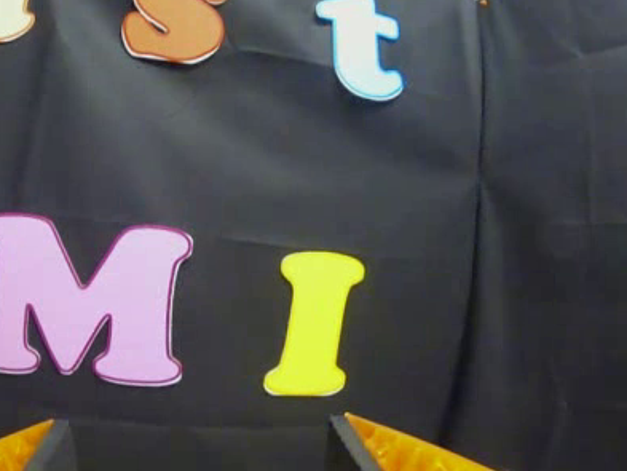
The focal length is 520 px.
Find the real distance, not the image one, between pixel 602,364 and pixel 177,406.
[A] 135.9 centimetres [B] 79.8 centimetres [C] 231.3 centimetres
[B] 79.8 centimetres
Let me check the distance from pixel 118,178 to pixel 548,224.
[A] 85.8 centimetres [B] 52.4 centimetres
[A] 85.8 centimetres
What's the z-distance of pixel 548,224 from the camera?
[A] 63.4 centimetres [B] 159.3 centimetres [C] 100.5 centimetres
[C] 100.5 centimetres
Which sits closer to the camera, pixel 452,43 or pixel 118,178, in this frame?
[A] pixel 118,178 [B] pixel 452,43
[A] pixel 118,178
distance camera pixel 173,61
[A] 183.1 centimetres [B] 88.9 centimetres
[B] 88.9 centimetres
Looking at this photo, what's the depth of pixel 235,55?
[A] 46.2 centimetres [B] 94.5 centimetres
[B] 94.5 centimetres
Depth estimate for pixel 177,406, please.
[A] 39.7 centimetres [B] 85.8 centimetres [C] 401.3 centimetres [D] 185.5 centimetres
[B] 85.8 centimetres
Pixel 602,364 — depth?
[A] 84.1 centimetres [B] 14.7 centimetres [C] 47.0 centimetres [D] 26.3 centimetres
[A] 84.1 centimetres
